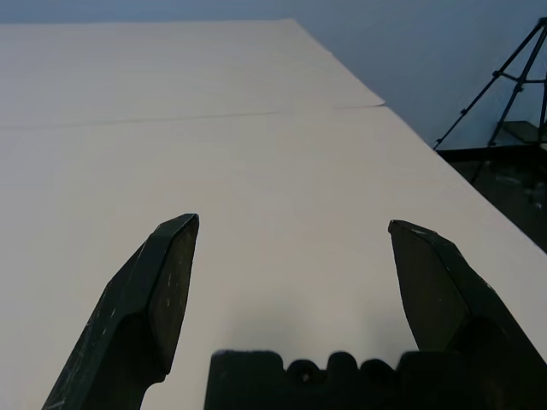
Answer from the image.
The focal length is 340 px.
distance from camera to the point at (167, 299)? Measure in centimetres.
9.0 centimetres
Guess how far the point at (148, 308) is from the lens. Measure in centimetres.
7.6 centimetres
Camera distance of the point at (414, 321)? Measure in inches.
4.1 inches
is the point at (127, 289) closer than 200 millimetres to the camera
yes
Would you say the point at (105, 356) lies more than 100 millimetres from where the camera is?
no
